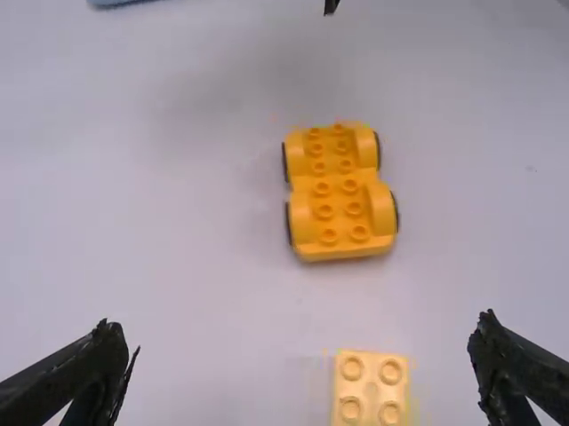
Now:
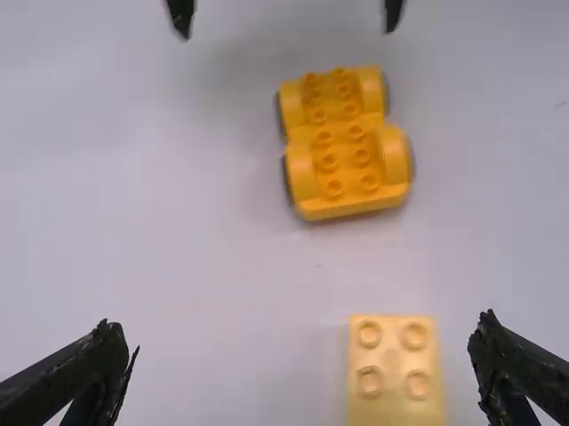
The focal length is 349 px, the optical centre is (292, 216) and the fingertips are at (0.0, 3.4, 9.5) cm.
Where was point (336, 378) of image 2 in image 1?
[319, 405]
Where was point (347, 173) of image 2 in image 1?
[341, 222]
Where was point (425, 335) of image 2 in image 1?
[400, 372]
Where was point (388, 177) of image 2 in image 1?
[377, 228]
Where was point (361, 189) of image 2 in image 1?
[353, 238]
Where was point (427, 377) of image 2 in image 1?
[399, 408]
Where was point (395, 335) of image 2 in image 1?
[374, 370]
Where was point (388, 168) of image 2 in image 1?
[377, 220]
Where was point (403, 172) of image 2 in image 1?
[391, 225]
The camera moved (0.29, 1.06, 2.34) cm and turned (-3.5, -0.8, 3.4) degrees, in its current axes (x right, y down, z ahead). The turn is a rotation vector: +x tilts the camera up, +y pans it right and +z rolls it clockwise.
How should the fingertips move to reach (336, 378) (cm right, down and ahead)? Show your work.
Match in image 1: (319, 405)
Lens distortion: small
Without the rotation = (319, 405) rotated by (3.5, 0.8, -3.4) degrees = (333, 377)
Disparity in x = 333 − 336 = -3 px, too small to triangulate
Depth by eye ≈ 14.1 cm
Right of the camera = (x − centre x) × depth / focal length = (336 − 292) × 14.1 / 349 = 1.8 cm
Down from the camera = (y − centre y) × depth / focal length = (378 − 216) × 14.1 / 349 = 6.5 cm
Offset = (right, down, depth) − fingertips = (1.8, 6.5, 14.1) − (0.0, 3.4, 9.5) = (1.8, 3.1, 4.6) cm
Would closing now pinch that exact spot? no
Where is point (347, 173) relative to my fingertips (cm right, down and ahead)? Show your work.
Match in image 1: (341, 222)
Lens distortion: small
Without the rotation = (341, 222) rotated by (3.5, 0.8, -3.4) degrees = (346, 198)
Disparity in y = 198 − 173 = 25 px
Pixels from centre = 198 − 216 = -18 px
Depth = (focal length × move down − pixels from centre × move ahead) / disparity = (349 × 1.06 − (-18) × 2.34) / 25 = (369.94 − (-42.12)) / 25 = 412.06 / 25 = 16.5 cm
Right of the camera = (x − centre x) × depth / focal length = (347 − 292) × 16.5 / 349 = 2.6 cm
Down from the camera = (y − centre y) × depth / focal length = (173 − 216) × 16.5 / 349 = -2.0 cm
Offset = (right, down, depth) − fingertips = (2.6, -2.0, 16.5) − (0.0, 3.4, 9.5) = (2.6, -5.4, 7.0) cm
Would closing now pinch that exact spot? no
